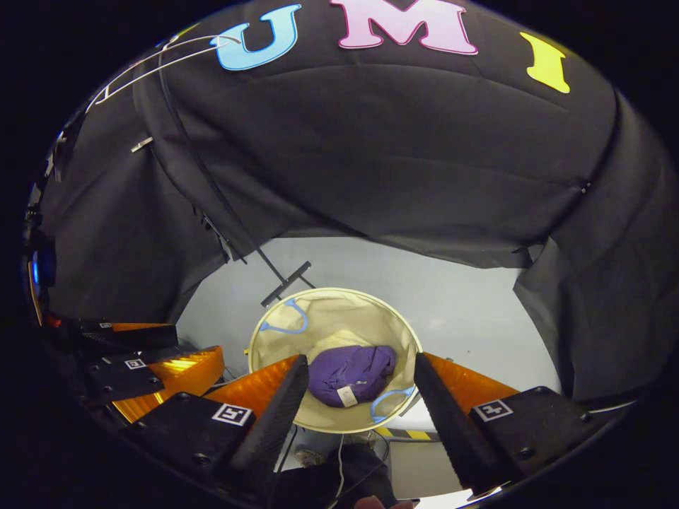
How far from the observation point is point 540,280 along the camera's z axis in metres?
0.736

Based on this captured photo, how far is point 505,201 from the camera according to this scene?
0.669 meters

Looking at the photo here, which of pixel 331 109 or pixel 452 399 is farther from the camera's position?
pixel 331 109

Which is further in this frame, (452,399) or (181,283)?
(181,283)

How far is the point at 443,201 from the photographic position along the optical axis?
0.753m

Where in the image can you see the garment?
(351, 373)

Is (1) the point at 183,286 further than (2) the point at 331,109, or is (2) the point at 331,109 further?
(1) the point at 183,286

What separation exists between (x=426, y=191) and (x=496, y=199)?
0.928ft

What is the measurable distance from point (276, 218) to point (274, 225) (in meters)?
0.048

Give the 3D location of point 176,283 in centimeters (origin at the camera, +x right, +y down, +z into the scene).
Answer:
(-93.5, 17.9, 103.6)

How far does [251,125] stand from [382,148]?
0.467 metres

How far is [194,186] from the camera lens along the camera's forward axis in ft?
2.842

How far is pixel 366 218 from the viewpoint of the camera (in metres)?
0.921

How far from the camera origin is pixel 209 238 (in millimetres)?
1183

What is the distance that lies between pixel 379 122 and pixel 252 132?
0.444 m

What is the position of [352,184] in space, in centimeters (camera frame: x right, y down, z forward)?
(4.5, -29.3, 79.2)

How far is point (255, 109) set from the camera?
0.571 meters

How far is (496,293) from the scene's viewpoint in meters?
0.741

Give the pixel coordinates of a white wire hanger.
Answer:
(165, 60)
